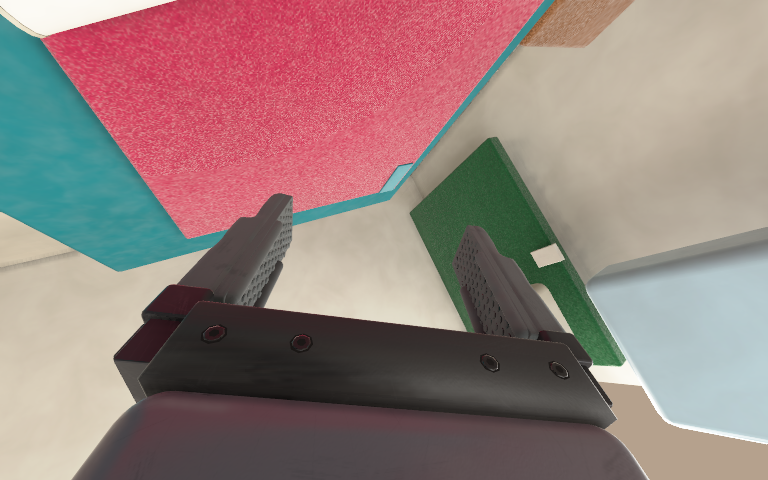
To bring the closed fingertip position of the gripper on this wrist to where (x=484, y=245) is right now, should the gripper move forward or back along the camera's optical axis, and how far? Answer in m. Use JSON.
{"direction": "back", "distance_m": 0.019}

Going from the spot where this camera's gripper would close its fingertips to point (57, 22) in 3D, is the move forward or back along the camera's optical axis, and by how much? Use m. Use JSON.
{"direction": "forward", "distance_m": 0.114}

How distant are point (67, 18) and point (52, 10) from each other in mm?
11

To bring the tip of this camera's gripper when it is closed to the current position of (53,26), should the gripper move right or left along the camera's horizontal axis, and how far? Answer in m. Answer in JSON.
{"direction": "left", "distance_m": 0.326}

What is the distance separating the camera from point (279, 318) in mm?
63

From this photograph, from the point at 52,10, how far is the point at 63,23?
1.5 cm

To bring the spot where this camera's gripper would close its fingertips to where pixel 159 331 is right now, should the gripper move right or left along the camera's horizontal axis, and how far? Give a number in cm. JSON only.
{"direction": "left", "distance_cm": 5.1}

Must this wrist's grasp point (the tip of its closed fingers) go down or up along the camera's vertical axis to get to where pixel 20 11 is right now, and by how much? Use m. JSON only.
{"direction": "up", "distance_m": 0.206}

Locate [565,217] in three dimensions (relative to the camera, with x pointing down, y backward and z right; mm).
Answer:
(-166, -1999, 1338)

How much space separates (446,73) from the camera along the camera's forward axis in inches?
27.43

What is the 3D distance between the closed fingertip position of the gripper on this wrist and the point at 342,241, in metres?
2.599

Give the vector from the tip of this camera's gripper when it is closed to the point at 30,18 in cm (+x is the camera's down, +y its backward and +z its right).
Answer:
(-20.5, -10.3, -33.1)

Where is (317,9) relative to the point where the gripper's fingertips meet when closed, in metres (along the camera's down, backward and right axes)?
(-0.356, -0.271, -0.101)

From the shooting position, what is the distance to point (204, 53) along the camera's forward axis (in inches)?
16.27

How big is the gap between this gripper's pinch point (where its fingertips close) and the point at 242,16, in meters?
0.443

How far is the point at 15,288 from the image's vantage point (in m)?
1.752

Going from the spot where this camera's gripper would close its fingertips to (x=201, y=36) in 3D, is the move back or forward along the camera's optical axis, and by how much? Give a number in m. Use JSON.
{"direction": "forward", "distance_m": 0.238}

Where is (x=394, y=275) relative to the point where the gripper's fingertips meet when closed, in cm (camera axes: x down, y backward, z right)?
(37.2, -265.2, 11.2)

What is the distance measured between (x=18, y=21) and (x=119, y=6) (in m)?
0.083

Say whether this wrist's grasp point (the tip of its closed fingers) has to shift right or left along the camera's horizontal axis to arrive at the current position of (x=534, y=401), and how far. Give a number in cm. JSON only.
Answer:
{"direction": "right", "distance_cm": 3.5}
